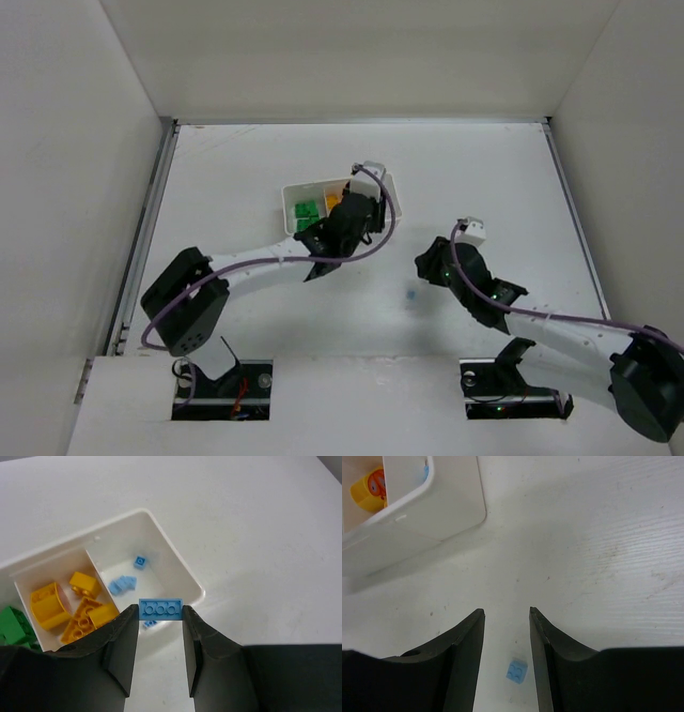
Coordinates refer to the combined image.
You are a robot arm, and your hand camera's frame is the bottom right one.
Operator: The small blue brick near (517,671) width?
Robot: Just about 1.8 centimetres.
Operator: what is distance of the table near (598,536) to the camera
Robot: Approximately 18.8 centimetres.
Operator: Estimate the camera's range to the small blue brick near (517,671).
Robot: Approximately 20.4 centimetres.
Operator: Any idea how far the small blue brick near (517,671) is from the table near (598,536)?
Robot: I get 14.7 centimetres.
